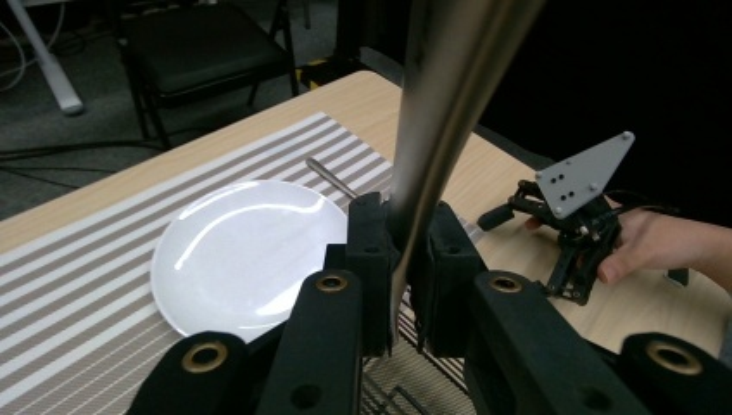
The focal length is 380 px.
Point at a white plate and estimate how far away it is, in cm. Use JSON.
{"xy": [240, 249], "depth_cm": 38.8}
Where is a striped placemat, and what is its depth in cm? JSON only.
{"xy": [87, 336], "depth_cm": 32.2}
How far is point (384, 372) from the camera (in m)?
0.328
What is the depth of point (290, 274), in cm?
37.5
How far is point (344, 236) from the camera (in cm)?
40.3
